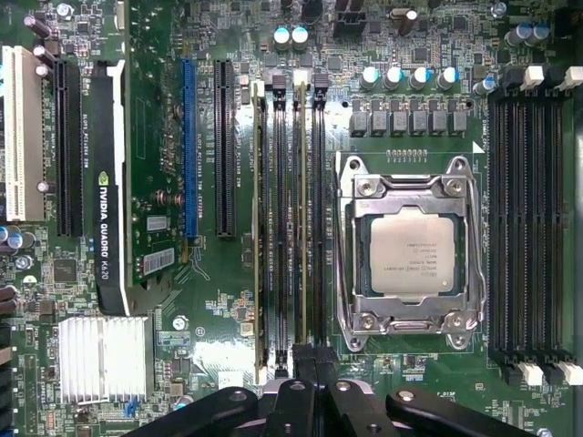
Could you estimate the x, y, z coordinates of the processor relative to the camera? I'd like them in centimeters, and the axes are x right, y down, z forward. Answer: (5.7, 1.6, 18.4)
camera frame is x right, y down, z forward. where is the black expansion card, in centimeters? Answer: (-6.1, -1.4, 12.1)
